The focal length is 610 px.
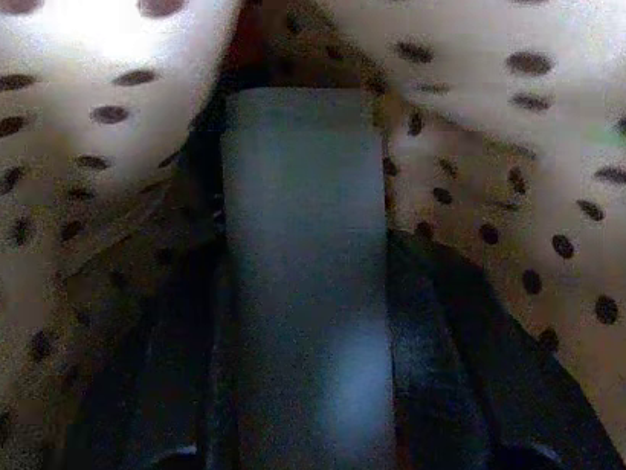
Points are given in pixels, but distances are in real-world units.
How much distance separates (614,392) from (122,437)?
0.065 metres

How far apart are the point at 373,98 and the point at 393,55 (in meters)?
0.020

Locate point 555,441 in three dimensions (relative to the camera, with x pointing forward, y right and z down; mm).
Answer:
(63, 25, 21)

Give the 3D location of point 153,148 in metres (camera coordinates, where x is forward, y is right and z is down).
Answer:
(0.082, -0.022, -0.012)

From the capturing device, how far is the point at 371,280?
0.093 metres

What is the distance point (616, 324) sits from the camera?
86 mm

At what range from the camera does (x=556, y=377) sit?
7.1 centimetres

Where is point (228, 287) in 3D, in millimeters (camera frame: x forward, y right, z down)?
(86, -12, 7)

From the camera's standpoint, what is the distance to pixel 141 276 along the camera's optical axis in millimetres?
105

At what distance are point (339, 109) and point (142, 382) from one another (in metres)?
0.049

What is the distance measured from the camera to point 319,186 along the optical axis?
9.1cm

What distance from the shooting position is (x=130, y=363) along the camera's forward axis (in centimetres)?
7.0

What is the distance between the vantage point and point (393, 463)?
91mm

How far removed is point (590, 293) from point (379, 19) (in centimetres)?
5.1

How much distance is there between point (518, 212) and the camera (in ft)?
0.310

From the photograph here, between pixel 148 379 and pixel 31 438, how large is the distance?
0.026m

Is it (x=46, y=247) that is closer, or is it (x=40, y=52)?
(x=40, y=52)

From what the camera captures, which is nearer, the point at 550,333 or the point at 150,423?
the point at 150,423

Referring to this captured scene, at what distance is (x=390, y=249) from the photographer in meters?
0.095
